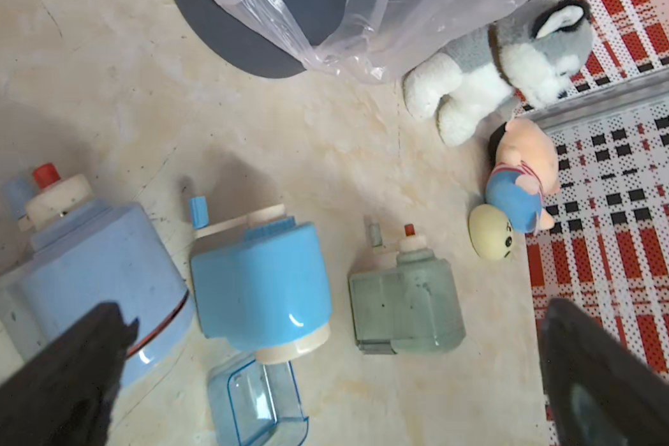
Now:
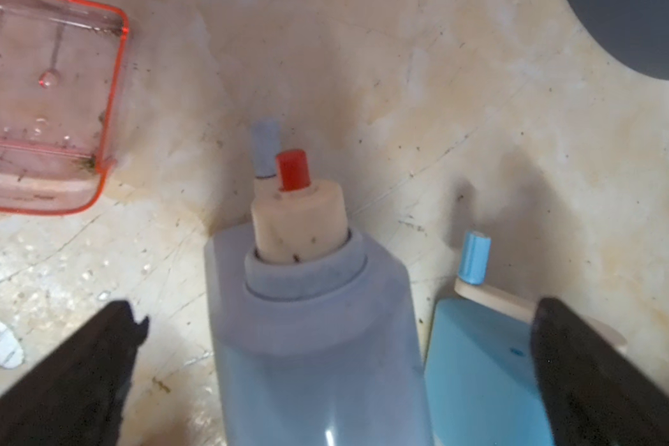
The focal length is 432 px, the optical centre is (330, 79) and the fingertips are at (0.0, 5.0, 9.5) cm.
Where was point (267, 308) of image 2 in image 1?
[50, 247]
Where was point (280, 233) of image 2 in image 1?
[49, 205]
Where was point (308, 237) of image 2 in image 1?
[69, 199]
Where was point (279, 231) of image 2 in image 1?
[48, 204]
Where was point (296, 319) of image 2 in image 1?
[71, 239]
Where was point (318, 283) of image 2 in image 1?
[82, 218]
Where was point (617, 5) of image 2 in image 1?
[233, 43]
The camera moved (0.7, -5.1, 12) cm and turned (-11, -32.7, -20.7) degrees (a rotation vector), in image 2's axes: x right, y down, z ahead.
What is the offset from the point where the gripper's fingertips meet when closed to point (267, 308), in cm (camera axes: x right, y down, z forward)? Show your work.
Same point in image 1: (50, 247)
Lens distortion: small
Corrected for the turn = (50, 247) rotated by (11, 32.7, 20.7) degrees = (310, 90)
Parallax in y = 90 - 308 = -218 px
Pixels from centre = 90 - 79 = 11 px
Depth = (focal length * move down - pixels from centre * move ahead) / parallax = (432 * (-5.1) - 11 * 12) / (-218) = (-2203.2 - 132) / (-218) = -2335.2 / (-218) = 10.7 cm
Right of the camera ≈ -1.6 cm
Down from the camera ≈ 5.3 cm
From the fingertips = (right, down, depth) - fingertips = (-1.6, 5.3, 10.7) - (0.0, 5.0, 9.5) = (-1.6, 0.3, 1.2) cm
Between the fingers? maybe
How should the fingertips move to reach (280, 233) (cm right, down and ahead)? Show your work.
Same point in image 1: (49, 205)
Lens distortion: small
Corrected for the turn = (49, 205) rotated by (11, 32.7, 20.7) degrees = (319, 58)
Parallax in y = 58 - 233 = -175 px
Pixels from centre = 58 - 79 = -21 px
Depth = (focal length * move down - pixels from centre * move ahead) / parallax = (432 * (-5.1) - (-21) * 12) / (-175) = (-2203.2 - (-252)) / (-175) = -1951.2 / (-175) = 11.1 cm
Right of the camera ≈ -1.3 cm
Down from the camera ≈ 3.7 cm
From the fingertips = (right, down, depth) - fingertips = (-1.3, 3.7, 11.1) - (0.0, 5.0, 9.5) = (-1.3, -1.3, 1.6) cm
Between the fingers? no
